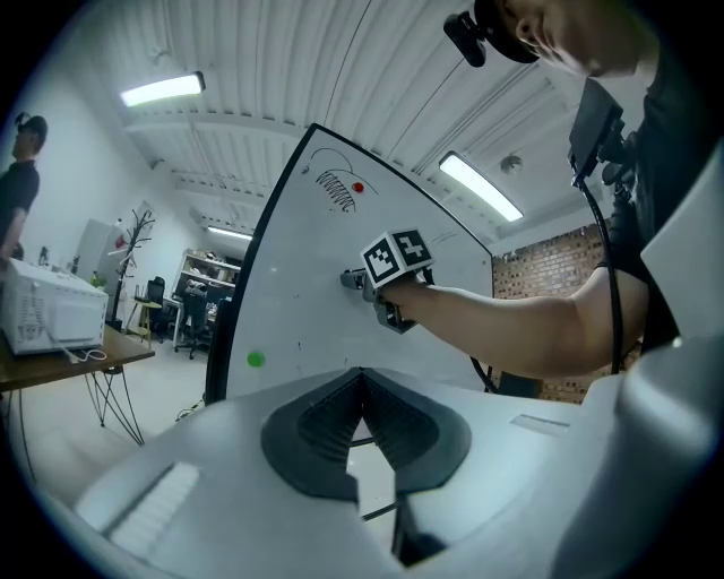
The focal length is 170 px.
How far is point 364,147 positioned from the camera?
1.548 m

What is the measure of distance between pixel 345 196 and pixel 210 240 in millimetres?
5271

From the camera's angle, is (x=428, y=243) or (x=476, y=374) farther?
(x=476, y=374)

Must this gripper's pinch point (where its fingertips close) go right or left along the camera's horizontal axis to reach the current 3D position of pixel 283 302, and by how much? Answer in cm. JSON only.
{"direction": "left", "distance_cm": 17.3}

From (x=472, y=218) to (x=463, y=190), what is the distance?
0.446 metres

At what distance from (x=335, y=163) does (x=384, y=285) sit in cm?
41.3

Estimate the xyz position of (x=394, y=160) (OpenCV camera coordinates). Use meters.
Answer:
(0.349, -1.424, 1.650)

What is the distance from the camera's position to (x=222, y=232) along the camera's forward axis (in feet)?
11.258

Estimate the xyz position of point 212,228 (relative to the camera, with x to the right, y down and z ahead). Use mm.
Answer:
(-3783, -1444, 3342)

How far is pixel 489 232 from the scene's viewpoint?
223.4 centimetres

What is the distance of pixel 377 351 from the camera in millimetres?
437

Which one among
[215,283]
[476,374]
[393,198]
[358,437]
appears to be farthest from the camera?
[215,283]

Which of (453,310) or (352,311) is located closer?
(453,310)

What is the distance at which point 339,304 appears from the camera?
1.307ft

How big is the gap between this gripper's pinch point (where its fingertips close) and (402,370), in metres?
0.426

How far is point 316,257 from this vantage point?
38.1cm

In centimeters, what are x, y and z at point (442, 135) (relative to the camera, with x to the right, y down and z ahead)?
(75.6, -144.1, 121.7)

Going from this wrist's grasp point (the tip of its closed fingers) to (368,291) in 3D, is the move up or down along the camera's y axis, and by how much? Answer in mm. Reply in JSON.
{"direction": "up", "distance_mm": 45}

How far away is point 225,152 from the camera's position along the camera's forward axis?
1573 mm

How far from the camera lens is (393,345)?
465 millimetres

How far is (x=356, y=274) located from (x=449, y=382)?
61.5 centimetres

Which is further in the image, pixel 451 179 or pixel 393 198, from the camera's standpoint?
pixel 451 179

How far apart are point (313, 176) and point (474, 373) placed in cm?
105.2

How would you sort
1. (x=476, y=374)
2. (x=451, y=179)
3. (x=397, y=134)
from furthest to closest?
(x=451, y=179)
(x=397, y=134)
(x=476, y=374)

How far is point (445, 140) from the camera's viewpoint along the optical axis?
127.0 centimetres

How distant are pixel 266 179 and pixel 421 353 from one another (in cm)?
296.5

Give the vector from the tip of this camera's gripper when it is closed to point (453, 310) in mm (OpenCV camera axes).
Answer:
(115, -21, 107)
